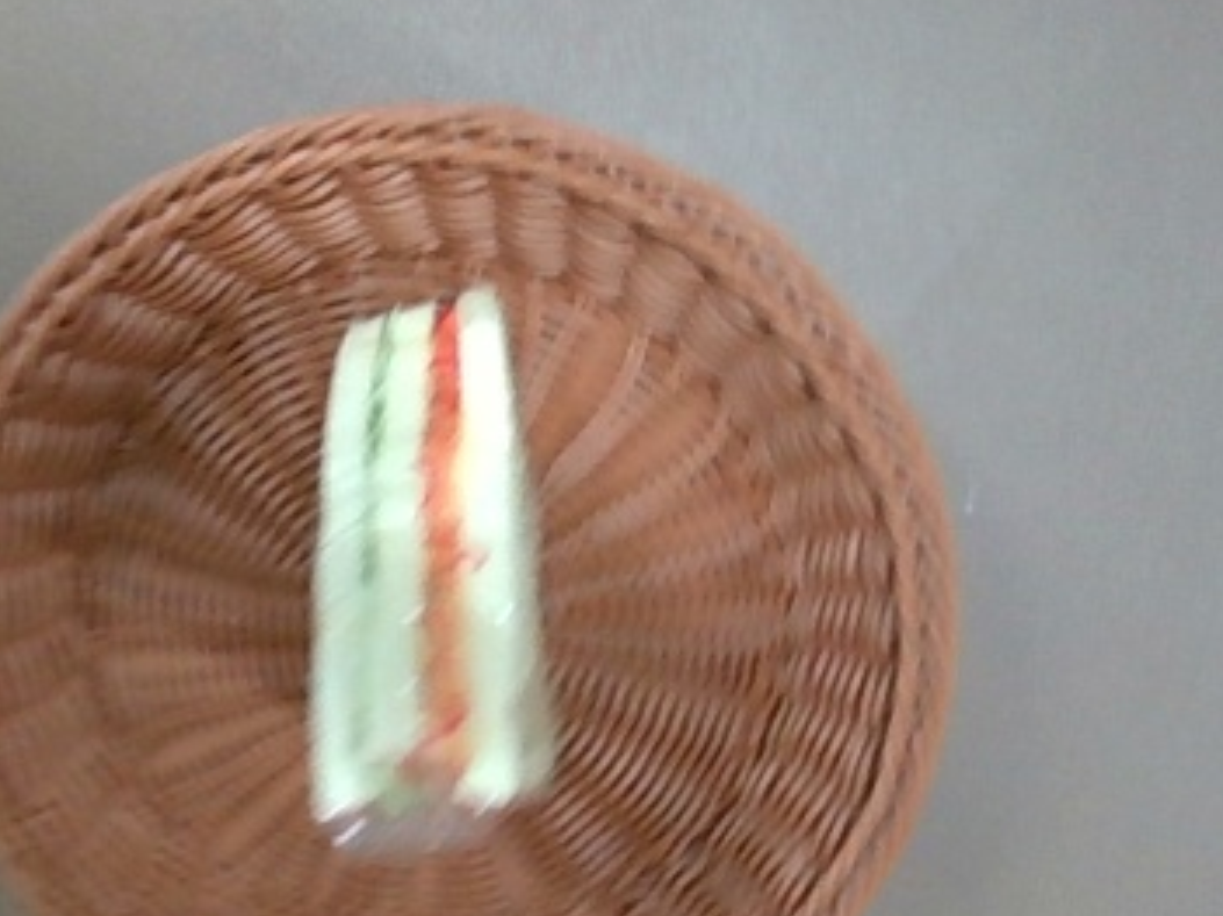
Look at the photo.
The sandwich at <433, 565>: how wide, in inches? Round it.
2
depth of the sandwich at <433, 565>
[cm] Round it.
33
